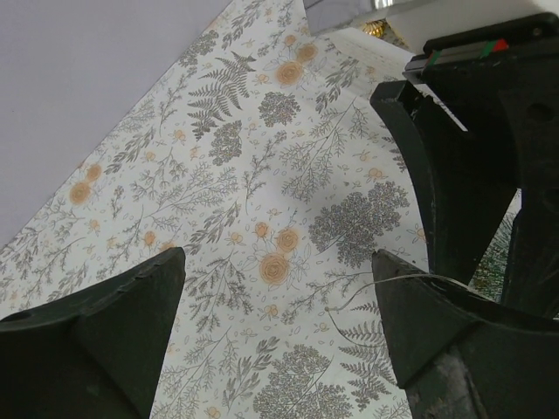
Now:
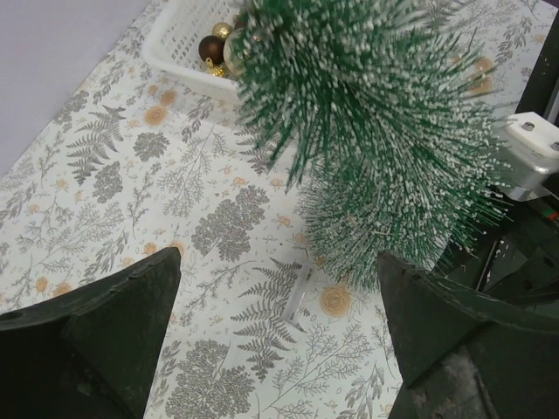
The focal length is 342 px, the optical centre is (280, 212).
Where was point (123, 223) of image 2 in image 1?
[236, 193]
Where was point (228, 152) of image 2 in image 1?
[368, 134]
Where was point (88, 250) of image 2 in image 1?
[197, 214]
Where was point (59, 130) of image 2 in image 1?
[184, 73]
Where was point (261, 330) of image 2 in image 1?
[371, 354]
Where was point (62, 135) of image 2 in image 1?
[185, 80]
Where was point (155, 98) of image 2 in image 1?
[291, 51]
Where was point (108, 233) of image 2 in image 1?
[220, 200]
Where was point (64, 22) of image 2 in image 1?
out of view
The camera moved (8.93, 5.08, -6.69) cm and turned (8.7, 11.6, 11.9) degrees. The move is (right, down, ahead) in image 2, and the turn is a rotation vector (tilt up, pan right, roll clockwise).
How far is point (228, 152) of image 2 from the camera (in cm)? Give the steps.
Same point in image 1: (368, 134)
Lens distortion: small
Corrected for the turn = (368, 134) rotated by (-8.7, -11.6, -11.9) degrees = (284, 180)
Shift in x = 284 - 228 = 56 px
Pixels from centre = 284 - 280 = 4 px
Depth = (focal length × move right - pixels from centre × move ahead) / shift = (342 × 8.93 - 4 × (-6.69)) / 56 = (3054.06 - (-26.76)) / 56 = 3080.82 / 56 = 55.0 cm
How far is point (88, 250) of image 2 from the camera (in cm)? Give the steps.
Same point in image 1: (197, 214)
Lens distortion: small
Corrected for the turn = (197, 214) rotated by (-8.7, -11.6, -11.9) degrees = (125, 295)
Shift in y = 295 - 250 = 45 px
Pixels from centre = 295 - 212 = 83 px
Depth = (focal length × move down - pixels from centre × move ahead) / shift = (342 × 5.08 - 83 × (-6.69)) / 45 = (1737.36 - (-555.27)) / 45 = 2292.63 / 45 = 50.9 cm
